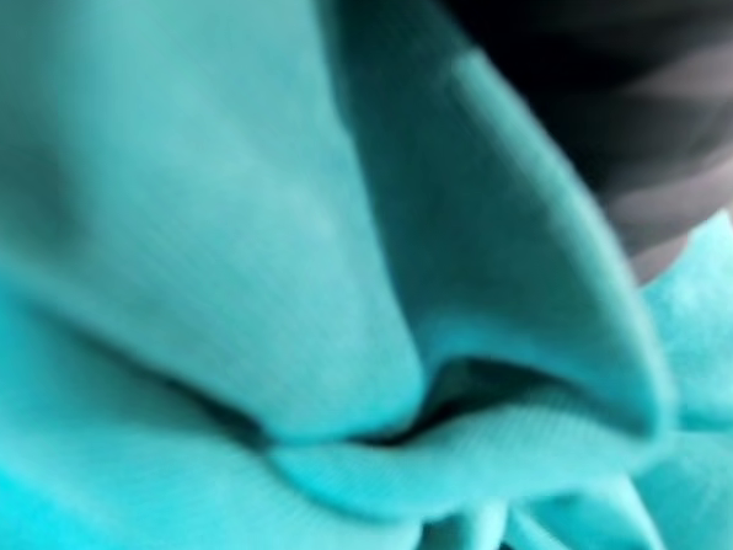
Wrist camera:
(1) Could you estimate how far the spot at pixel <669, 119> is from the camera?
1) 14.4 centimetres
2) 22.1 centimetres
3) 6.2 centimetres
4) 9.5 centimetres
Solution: 3) 6.2 centimetres
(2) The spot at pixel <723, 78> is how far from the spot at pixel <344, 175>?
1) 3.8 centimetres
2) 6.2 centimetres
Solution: 2) 6.2 centimetres
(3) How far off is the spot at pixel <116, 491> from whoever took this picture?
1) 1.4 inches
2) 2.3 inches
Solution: 2) 2.3 inches
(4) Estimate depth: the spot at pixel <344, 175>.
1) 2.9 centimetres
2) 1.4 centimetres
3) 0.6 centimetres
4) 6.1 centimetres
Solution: 4) 6.1 centimetres
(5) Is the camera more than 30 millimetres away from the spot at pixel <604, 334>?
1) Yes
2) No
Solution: 1) Yes
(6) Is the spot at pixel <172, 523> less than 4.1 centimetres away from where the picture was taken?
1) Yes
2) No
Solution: 2) No
